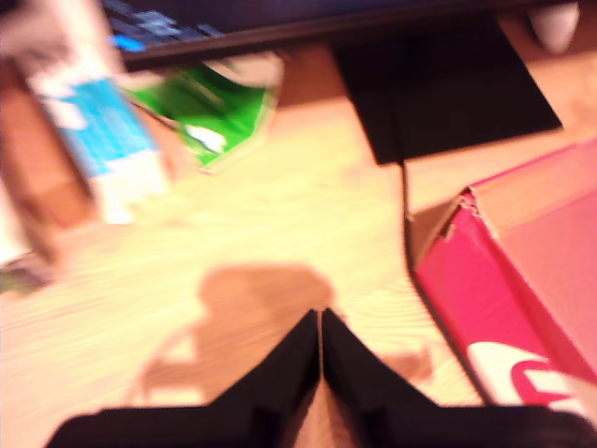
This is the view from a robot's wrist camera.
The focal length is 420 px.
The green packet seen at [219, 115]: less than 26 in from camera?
Yes.

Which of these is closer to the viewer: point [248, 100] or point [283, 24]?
Of point [248, 100] and point [283, 24], nearest the camera position is point [283, 24].

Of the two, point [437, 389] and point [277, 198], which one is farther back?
Measured from the camera, the farther of point [437, 389] and point [277, 198] is point [277, 198].

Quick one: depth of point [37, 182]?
Measured from the camera, point [37, 182] is 13.0 in away.

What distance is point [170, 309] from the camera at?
The camera sees point [170, 309] at a depth of 13.1 in.

